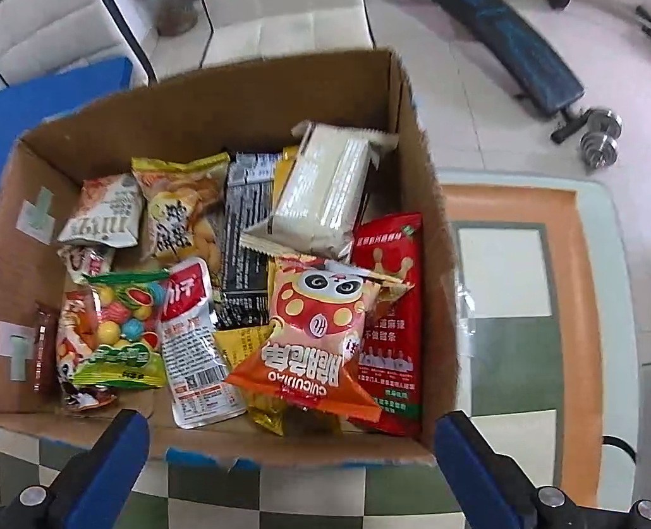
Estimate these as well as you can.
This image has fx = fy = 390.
- How far off is the spot at (296,398) from whoever took this picture? Tell me briefly.
- About 19.6 centimeters.
- Estimate how far from the lens the spot at (194,260) is. Tell me briefly.
- Roughly 30.0 centimeters.
- How far away does the spot at (325,190) sit from the point where this was shot? Tell me briefly.
- I'd estimate 25.5 centimeters.
- What's the camera's distance to the spot at (169,31)? Tell me briefly.
- The camera is 161.1 centimeters from the spot at (169,31).
- camera to the spot at (383,335) distance pls
Tell me briefly.
- The depth is 24.6 centimeters.
- In terms of distance from the camera, does the spot at (404,524) exceed the spot at (90,263)? Return a boolean.
- False
